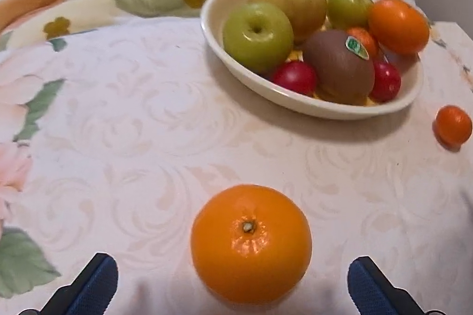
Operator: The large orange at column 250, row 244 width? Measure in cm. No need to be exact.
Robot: 6 cm
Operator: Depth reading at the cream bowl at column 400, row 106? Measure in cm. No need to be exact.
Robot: 18 cm
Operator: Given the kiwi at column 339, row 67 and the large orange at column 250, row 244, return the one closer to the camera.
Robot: the large orange
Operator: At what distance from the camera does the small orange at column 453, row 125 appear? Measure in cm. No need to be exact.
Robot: 19 cm
